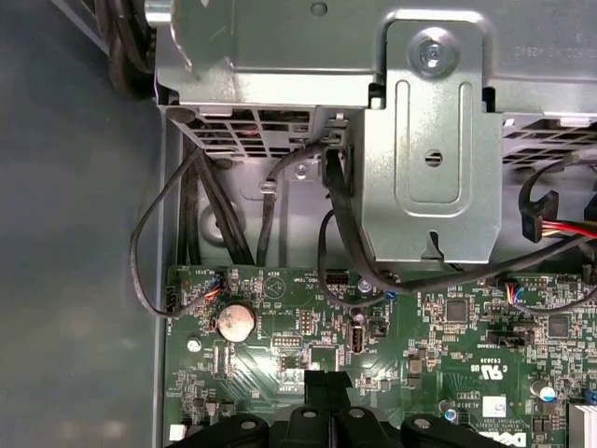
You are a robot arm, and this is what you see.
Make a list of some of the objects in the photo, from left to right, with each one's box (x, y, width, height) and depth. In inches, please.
- black cable: [107, 0, 46, 74]; 4.8 in
- black cable: [108, 33, 46, 67]; 5.5 in
- green circuit board: [164, 266, 433, 182]; 8.1 in
- black cable: [176, 145, 13, 120]; 8.6 in
- black cable: [186, 164, 15, 101]; 8.7 in
- black cable: [195, 163, 48, 102]; 8.5 in
- black cable: [196, 149, 59, 116]; 8.2 in
- black cable: [256, 143, 70, 124]; 7.0 in
- silver metal bracket: [258, 180, 19, 17]; 8.6 in
- black cable: [326, 152, 264, 142]; 5.2 in
- silver metal bracket: [355, 17, 147, 245]; 4.9 in
- black cable: [512, 287, 85, 29]; 7.8 in
- black cable connector: [519, 155, 59, 88]; 6.5 in
- black cable: [519, 157, 58, 56]; 7.1 in

